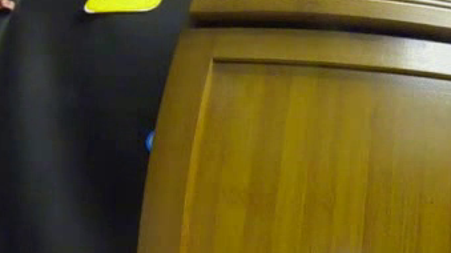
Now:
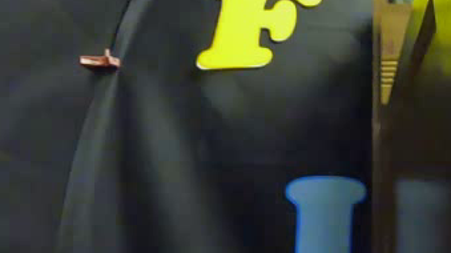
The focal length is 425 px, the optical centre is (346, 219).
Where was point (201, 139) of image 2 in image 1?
[73, 85]
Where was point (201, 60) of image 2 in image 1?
[90, 3]
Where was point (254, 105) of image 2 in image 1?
[129, 53]
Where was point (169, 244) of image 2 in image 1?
[25, 195]
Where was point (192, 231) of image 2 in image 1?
[47, 181]
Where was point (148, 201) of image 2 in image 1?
[11, 148]
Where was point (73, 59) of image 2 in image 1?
out of view
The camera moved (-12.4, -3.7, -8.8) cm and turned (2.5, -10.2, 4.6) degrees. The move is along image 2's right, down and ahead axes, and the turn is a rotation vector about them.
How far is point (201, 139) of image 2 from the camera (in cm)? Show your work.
Match in image 1: (73, 85)
Lens distortion: too large to triangulate
Estimated depth ~ 87.7 cm
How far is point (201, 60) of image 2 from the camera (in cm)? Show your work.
Match in image 1: (90, 3)
Lens distortion: too large to triangulate
Estimated depth ~ 91.0 cm
